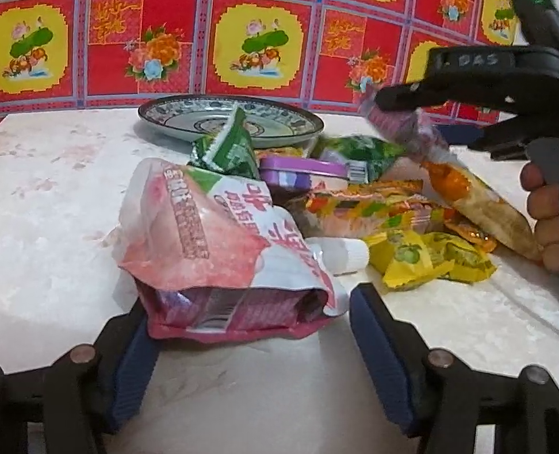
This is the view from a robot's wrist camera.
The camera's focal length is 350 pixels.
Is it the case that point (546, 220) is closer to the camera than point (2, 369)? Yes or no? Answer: No
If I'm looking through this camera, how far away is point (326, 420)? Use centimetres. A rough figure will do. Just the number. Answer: 9
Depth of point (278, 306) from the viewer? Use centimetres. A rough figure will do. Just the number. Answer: 11
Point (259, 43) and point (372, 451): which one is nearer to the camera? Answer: point (372, 451)
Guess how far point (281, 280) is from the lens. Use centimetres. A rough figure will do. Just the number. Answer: 10
